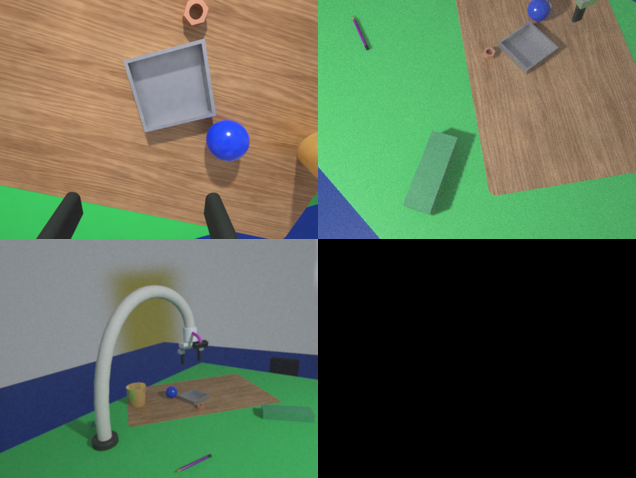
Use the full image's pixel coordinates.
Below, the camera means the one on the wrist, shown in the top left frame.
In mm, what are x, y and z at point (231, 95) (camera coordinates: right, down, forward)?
(105, -35, 250)

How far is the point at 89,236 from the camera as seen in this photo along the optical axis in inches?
13.57

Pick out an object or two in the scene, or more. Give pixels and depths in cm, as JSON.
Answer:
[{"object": "tray", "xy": [172, 85], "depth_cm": 24.2}, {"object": "nut", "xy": [201, 8], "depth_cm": 20.7}, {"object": "ball", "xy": [227, 140], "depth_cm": 21.6}]

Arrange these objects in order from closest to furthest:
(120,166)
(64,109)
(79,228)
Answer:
(64,109) < (120,166) < (79,228)

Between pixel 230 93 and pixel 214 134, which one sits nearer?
pixel 214 134

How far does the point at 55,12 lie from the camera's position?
214 millimetres

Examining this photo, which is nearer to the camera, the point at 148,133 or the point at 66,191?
the point at 148,133

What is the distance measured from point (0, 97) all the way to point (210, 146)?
1.001ft

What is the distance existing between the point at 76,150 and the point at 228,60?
26.4 cm

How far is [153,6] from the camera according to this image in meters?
0.213

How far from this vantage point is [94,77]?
9.48 inches

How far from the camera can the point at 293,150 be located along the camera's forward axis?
0.281 m

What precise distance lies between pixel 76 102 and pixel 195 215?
0.944ft

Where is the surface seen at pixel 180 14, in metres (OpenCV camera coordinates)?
(0.027, -0.131, 0.216)

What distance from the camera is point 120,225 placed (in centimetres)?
33.5

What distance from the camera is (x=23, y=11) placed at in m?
0.214

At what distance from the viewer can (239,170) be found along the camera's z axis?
0.963ft

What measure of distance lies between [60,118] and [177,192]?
0.747 ft
